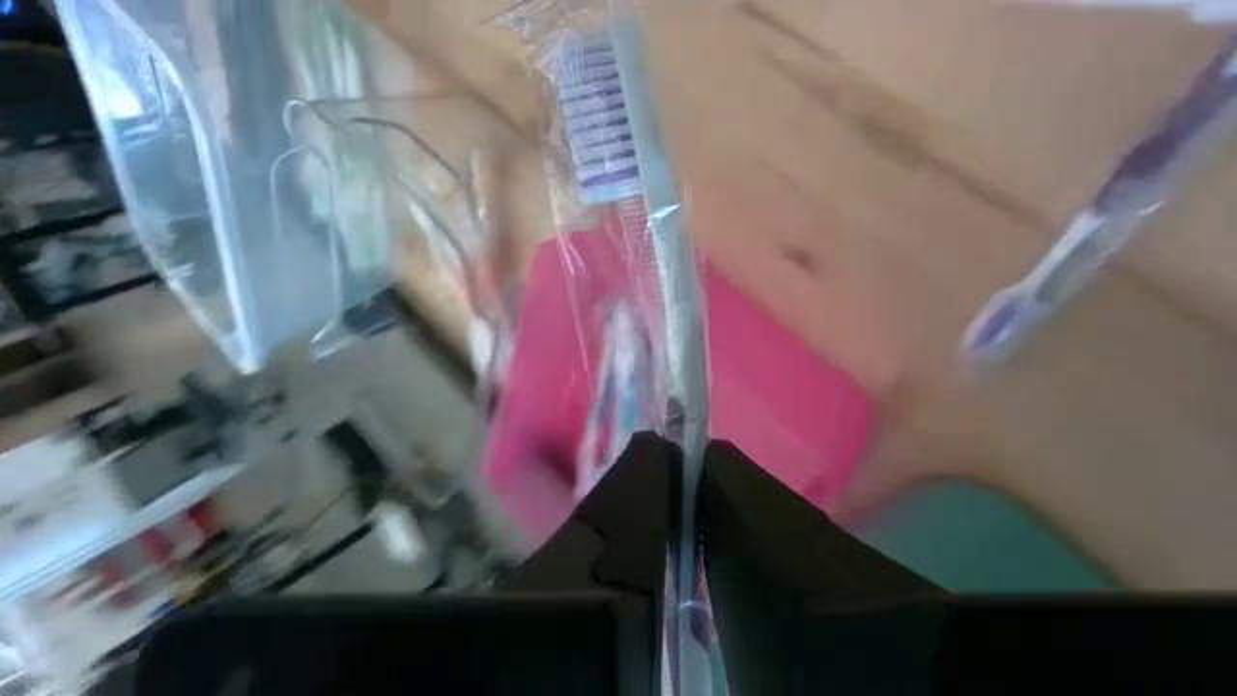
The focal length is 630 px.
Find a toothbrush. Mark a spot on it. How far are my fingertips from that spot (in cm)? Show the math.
Where the fingertips would meet: at (682, 463), depth ≈ 11.0 cm
Toothbrush: at (1201, 122), depth ≈ 18.6 cm
Forward = object depth - fingertip depth = 18.6 - 11.0 = 7.6 cm
Right of the fingertips ≈ 16.3 cm
Down from the fingertips ≈ -8.8 cm
Total distance = √(forward² + right² + down²) = √(7.6² + 16.3² + (-8.8)²) = 20.0 cm
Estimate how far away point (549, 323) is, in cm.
37.8
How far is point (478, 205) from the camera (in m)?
0.43
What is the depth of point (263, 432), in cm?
415.2
